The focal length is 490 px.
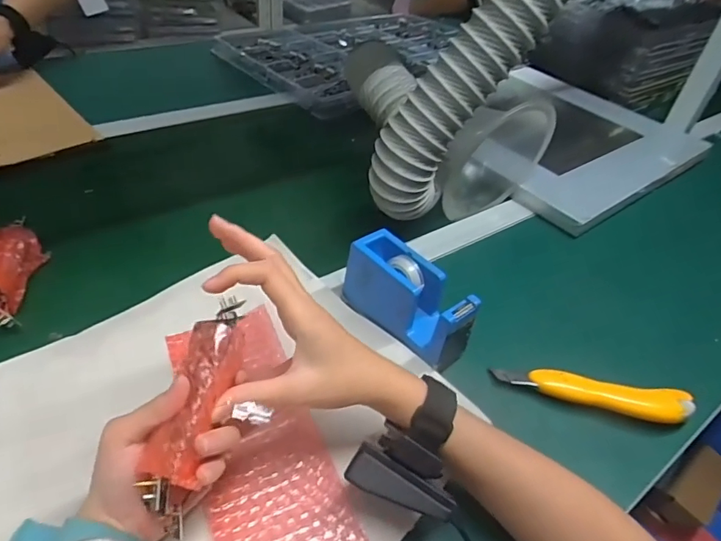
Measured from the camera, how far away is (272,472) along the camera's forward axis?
365 mm

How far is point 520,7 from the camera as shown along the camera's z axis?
42.6cm

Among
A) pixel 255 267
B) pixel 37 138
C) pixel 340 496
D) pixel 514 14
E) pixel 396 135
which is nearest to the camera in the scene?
pixel 255 267

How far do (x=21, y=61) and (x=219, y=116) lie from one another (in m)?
0.383

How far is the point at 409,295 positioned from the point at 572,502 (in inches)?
7.77

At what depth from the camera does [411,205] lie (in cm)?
53.8

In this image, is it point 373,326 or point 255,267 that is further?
point 373,326

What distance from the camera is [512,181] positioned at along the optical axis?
680mm

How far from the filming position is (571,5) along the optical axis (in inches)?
40.88

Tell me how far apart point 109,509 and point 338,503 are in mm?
148

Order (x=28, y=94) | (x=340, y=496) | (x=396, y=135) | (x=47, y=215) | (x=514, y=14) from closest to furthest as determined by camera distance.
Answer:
(x=340, y=496) → (x=514, y=14) → (x=396, y=135) → (x=47, y=215) → (x=28, y=94)

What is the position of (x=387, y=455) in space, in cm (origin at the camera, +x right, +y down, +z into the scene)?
(1.7, 11.8, 31.2)

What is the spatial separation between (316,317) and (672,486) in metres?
1.066

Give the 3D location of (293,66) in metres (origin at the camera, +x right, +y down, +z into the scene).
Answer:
(-0.126, -0.386, 0.927)

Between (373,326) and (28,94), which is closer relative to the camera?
(373,326)

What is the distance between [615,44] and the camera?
1.025 metres

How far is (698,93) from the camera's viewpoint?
83.6cm

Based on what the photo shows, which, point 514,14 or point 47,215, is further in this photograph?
point 47,215

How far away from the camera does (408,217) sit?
21.96 inches

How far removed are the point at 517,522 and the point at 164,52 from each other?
1031 millimetres

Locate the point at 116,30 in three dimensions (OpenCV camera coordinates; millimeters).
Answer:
(-1190, -1169, 2385)

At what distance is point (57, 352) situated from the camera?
1.342ft

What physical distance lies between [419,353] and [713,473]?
1007mm
